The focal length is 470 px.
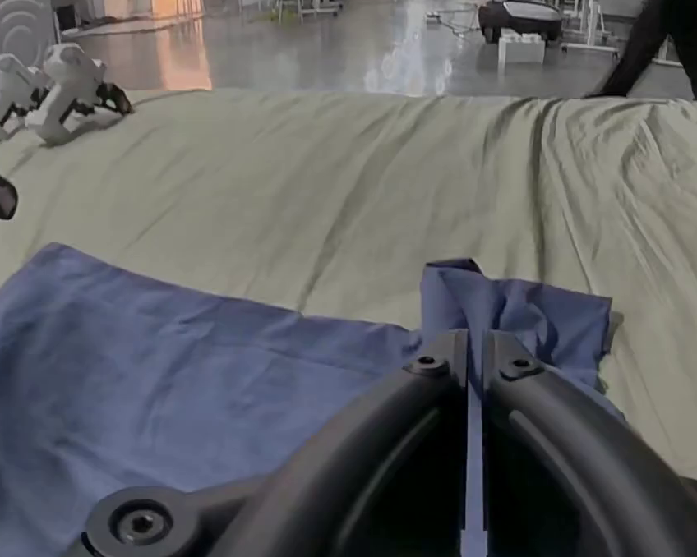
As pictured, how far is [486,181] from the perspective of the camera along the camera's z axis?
54.7cm

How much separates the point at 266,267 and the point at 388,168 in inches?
9.36

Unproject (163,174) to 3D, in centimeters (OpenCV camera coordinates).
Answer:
(-26.7, -13.0, 63.5)

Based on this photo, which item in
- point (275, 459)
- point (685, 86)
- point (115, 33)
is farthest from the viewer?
point (115, 33)

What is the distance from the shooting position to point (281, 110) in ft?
2.695

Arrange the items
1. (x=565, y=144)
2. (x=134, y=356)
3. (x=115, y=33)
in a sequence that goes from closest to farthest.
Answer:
1. (x=134, y=356)
2. (x=565, y=144)
3. (x=115, y=33)

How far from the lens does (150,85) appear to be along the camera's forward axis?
3344 millimetres

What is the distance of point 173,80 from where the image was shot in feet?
10.984

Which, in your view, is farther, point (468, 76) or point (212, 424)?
point (468, 76)

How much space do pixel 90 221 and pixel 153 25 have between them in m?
6.395

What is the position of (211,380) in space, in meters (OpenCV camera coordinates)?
(-0.104, 0.079, 0.349)

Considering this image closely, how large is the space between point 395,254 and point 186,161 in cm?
38.4

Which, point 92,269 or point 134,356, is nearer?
point 134,356

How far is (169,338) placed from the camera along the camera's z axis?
385mm

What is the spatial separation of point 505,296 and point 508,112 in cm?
49.8

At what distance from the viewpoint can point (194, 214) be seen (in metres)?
0.542

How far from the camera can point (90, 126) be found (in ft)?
2.795

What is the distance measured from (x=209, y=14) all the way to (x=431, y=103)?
6.460 meters

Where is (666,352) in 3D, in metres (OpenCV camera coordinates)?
(0.236, 0.071, 0.305)

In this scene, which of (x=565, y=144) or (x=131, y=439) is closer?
(x=131, y=439)

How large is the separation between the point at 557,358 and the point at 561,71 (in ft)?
10.009

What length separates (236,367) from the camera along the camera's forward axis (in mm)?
358

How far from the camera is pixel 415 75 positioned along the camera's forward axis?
9.454 feet
